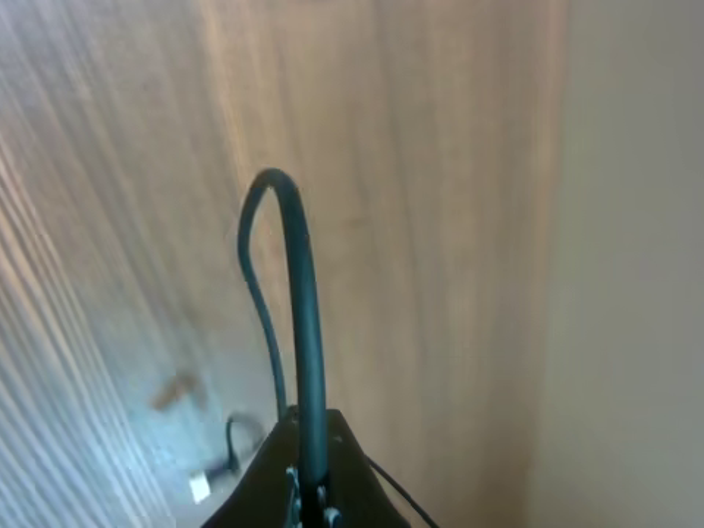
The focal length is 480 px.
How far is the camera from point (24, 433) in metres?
0.283

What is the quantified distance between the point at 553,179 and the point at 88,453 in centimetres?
54.2

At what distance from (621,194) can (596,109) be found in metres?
0.093

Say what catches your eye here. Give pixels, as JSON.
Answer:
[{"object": "black cord", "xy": [305, 295]}]

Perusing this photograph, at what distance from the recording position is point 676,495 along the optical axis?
62.2 cm

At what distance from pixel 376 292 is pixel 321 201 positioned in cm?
11.3

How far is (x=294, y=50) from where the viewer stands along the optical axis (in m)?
0.320

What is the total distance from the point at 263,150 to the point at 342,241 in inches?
4.23

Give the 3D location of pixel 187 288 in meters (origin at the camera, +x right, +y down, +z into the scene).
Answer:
(-0.115, 0.017, 0.324)

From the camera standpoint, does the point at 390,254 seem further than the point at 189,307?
Yes

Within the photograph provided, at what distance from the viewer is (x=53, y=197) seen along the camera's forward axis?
255mm

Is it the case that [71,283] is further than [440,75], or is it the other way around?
[440,75]

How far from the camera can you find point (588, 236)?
570 mm

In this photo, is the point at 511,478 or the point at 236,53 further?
the point at 511,478

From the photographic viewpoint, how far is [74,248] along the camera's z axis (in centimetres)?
26.9

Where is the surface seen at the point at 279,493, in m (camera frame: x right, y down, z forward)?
(-0.010, 0.030, 0.061)

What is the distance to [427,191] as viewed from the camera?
17.54 inches

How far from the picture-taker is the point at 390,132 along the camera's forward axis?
1.300 ft
